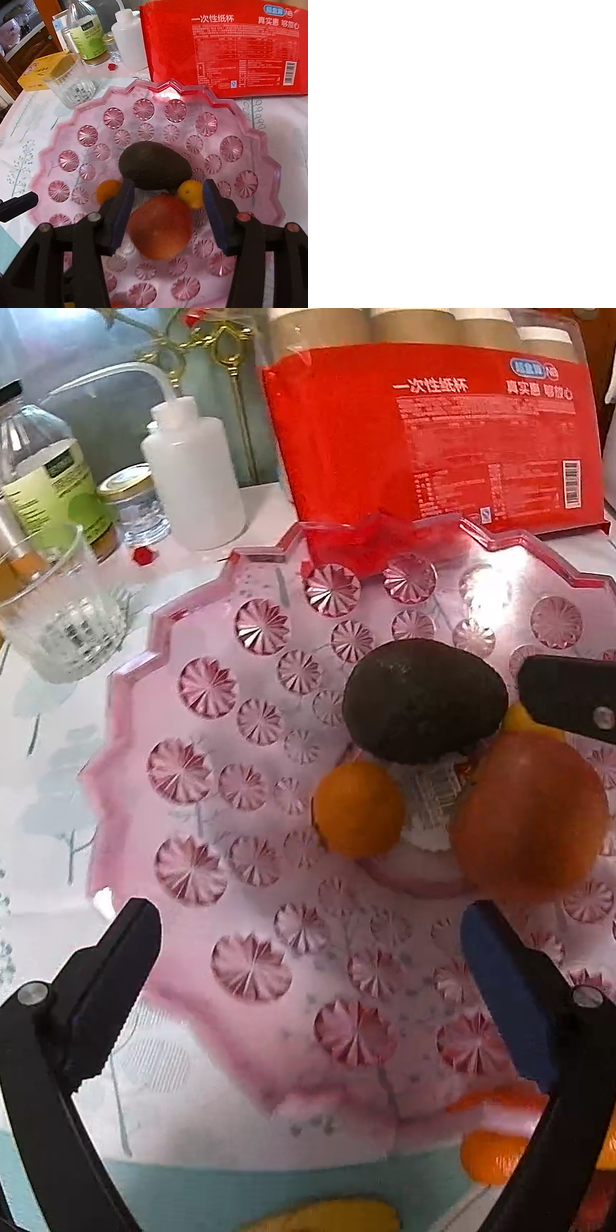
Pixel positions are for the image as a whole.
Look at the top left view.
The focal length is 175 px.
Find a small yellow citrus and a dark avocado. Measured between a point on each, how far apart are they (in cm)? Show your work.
Small yellow citrus: at (192, 193), depth ≈ 16.9 cm
Dark avocado: at (155, 166), depth ≈ 18.0 cm
Difference in the image plane ≈ 4.6 cm
Depth difference = 18.0 − 16.9 = 1.1 cm
Distance = √(difference in the image plane² + depth difference²) = √(4.6² + 1.1²) = 4.7 cm
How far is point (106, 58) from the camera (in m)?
0.38
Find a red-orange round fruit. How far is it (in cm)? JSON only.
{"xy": [160, 228], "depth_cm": 13.3}
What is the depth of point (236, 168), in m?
0.18
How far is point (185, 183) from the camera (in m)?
0.18
